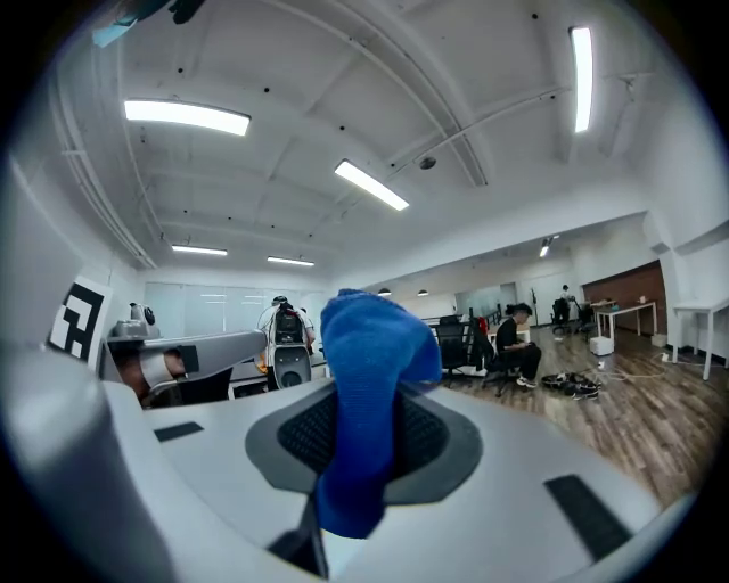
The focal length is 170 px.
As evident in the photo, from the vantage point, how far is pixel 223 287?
12.497 feet

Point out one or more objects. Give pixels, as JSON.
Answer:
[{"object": "cloth", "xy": [371, 342]}]

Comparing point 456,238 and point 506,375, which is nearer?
point 506,375

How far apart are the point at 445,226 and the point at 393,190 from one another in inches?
62.39

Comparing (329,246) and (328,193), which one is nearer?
(328,193)

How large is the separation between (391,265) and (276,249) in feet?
11.468

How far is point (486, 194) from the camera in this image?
250.9 centimetres

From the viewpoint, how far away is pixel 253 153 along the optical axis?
6.331 ft

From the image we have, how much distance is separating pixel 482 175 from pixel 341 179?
2.545 m

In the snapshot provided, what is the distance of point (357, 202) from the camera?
246.4cm

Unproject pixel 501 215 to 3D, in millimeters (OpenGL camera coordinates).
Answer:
(2306, 1321, -2361)

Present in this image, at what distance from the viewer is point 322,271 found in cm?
603.6

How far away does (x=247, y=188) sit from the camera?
101.66 inches

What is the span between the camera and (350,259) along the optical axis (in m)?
5.190

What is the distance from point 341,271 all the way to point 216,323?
12.835ft

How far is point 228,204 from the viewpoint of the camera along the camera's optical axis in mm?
2784

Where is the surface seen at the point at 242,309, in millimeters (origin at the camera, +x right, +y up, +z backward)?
(-3436, -457, -4077)

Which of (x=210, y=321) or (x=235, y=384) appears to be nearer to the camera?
(x=235, y=384)
